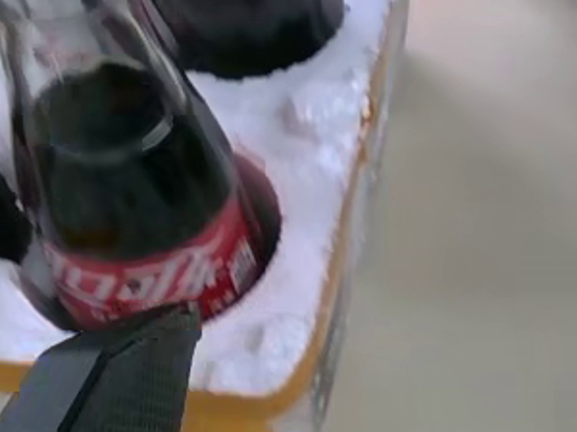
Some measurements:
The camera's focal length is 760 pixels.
Estimate the camera's range to pixel [75, 281]. Measure in centimetres. Digits only. 17.3
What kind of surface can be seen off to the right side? It is a plain, smooth, pale beige-grey surface.
Range to the point at [110, 175]? Measure in centimetres. Digits only. 15.4
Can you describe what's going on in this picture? A clear bottle of dark liquid with a red label and white lettering sits in a round hole in a white, foam-like holder. The holder has a yellowish-orange edge, and other dark items sit in it nearby. A dark gripper finger reaches in from the bottom, close to the bottle.
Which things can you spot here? A red-labelled bottle, a white holder with a yellowish edge, other dark items, a dark gripper finger
Which sits closer to the camera, pixel [24, 18] or pixel [224, 252], in this frame? pixel [24, 18]
Report the point-to-point distance between pixel [35, 304] and the point at [110, 175]. Measure in centimetres. Digits only. 5.1
